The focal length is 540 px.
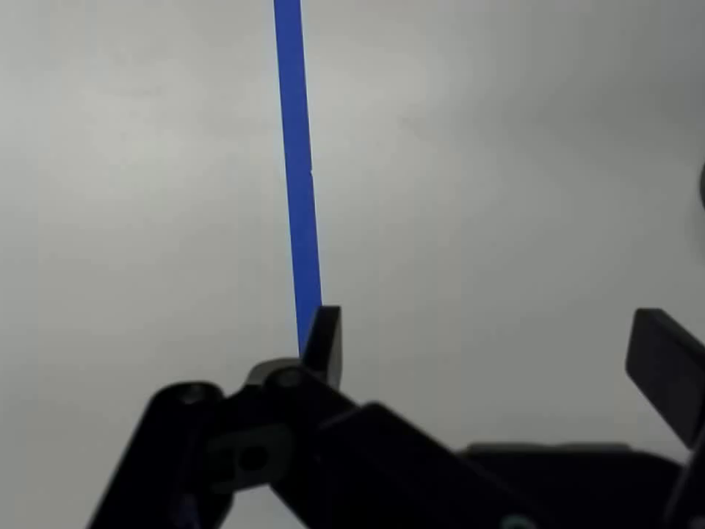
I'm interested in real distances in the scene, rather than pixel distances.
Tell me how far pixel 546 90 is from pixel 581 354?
0.731ft

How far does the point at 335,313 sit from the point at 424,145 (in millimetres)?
331

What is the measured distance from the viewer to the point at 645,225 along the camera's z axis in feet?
1.416

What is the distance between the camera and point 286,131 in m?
0.474

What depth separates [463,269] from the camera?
1.486 ft

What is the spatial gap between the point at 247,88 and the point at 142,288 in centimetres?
20.2

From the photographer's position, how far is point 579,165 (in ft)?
1.439

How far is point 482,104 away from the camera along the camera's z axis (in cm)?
44.9

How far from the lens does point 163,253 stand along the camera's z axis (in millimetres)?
493

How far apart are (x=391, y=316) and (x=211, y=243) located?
0.566 ft

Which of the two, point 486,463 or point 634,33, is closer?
point 486,463

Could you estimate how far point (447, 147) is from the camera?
0.454m

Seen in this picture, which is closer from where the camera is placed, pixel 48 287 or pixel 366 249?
pixel 366 249

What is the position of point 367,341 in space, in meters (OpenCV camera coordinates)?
(0.013, 0.067, 0.466)

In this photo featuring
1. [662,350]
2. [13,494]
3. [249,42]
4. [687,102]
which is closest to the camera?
[662,350]

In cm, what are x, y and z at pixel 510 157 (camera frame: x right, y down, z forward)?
(13.3, -9.0, 44.6)

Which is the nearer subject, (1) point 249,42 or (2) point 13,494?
(1) point 249,42

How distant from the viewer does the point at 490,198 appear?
0.449 meters

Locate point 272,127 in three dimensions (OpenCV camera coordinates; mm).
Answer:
(-70, -120, 476)

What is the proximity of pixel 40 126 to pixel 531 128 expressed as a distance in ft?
1.438

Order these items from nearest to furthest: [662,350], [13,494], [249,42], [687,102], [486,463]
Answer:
[486,463], [662,350], [687,102], [249,42], [13,494]

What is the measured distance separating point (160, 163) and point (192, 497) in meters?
0.449

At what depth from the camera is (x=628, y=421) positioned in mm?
436
